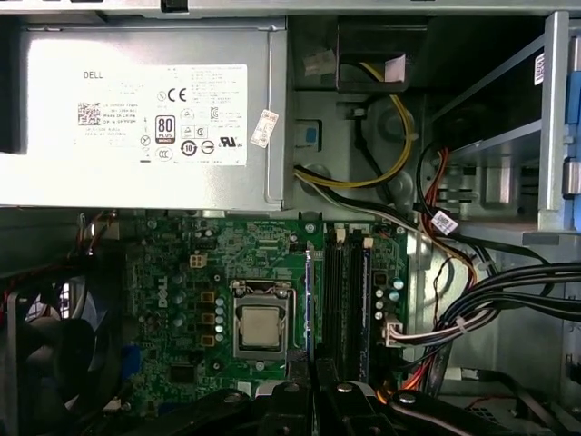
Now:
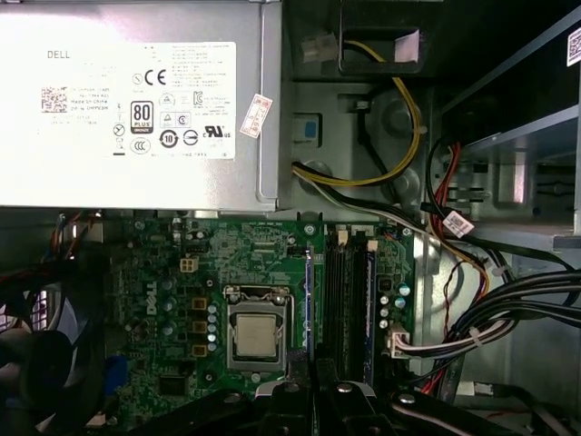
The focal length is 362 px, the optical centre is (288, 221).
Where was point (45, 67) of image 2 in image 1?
[81, 86]
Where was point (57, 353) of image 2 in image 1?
[82, 339]
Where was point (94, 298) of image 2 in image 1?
[113, 290]
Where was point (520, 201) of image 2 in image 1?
[506, 201]
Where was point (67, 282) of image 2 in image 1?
[90, 276]
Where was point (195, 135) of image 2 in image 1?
[212, 145]
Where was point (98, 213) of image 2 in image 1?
[113, 213]
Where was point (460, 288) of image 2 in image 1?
[451, 282]
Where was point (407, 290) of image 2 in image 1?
[400, 284]
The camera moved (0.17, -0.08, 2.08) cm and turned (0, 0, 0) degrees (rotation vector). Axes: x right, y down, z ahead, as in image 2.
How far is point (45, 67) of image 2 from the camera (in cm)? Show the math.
Same point in image 1: (81, 86)
Lens distortion: small
Without the rotation = (81, 86) rotated by (0, 0, 0) degrees = (81, 86)
Shift in x = 81 − 45 = 36 px
Pixels from centre = 81 − 288 = -207 px
Depth = (focal length × move right − pixels from centre × move ahead) ÷ shift = (362 × 0.17 − (-207) × 2.08) ÷ 36 = (61.54 − (-430.56)) ÷ 36 = 492.1 ÷ 36 = 13.7 cm
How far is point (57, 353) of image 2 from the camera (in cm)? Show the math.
Same point in image 1: (82, 339)
Lens distortion: small
Without the rotation = (82, 339) rotated by (0, 0, 0) degrees = (82, 339)
Shift in x = 82 − 57 = 25 px
Pixels from centre = 82 − 288 = -206 px
Depth = (focal length × move right − pixels from centre × move ahead) ÷ shift = (362 × 0.17 − (-206) × 2.08) ÷ 25 = (61.54 − (-428.48)) ÷ 25 = 490.02 ÷ 25 = 19.6 cm
